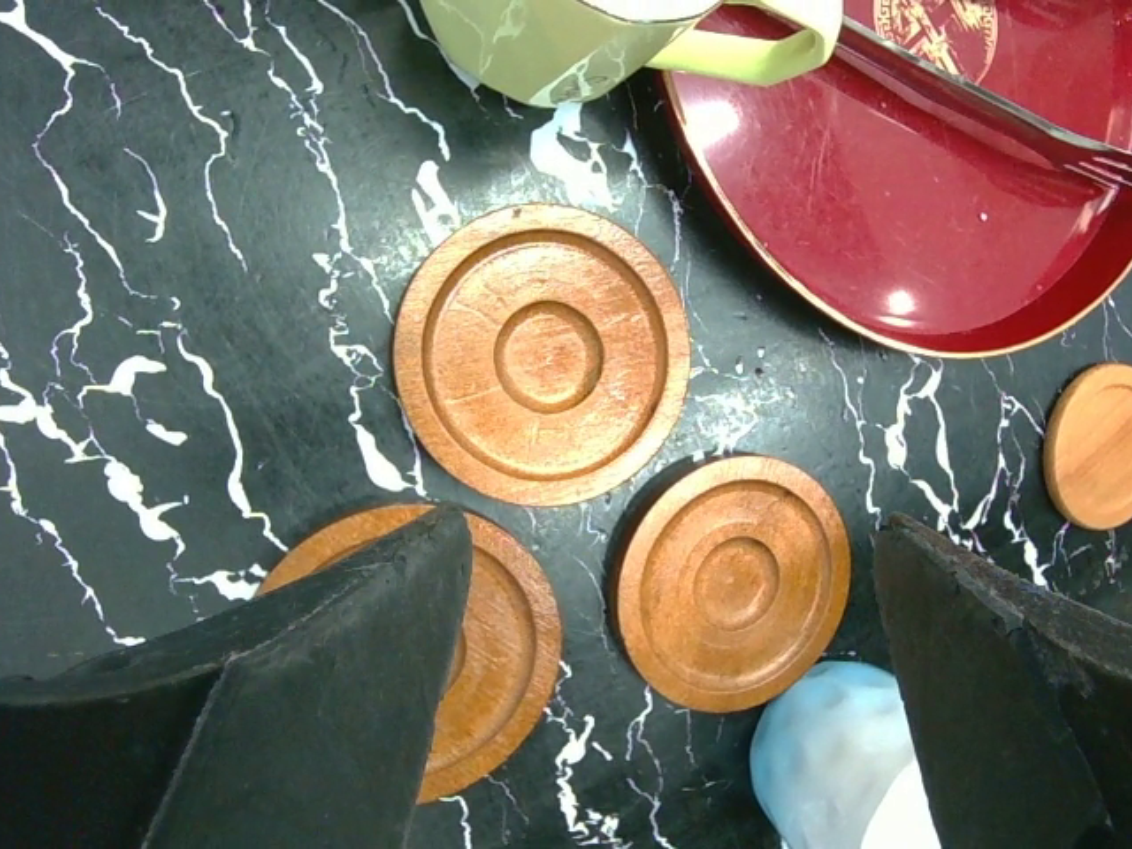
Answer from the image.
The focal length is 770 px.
- Suppose the image is rotated 180 degrees. Which of the pale-yellow mug or the glossy round disc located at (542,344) would end up nearer the top edge?
- The glossy round disc
- If the items were listed from top to bottom as they appear in the image, would the glossy round disc come before the pale-yellow mug?
- No
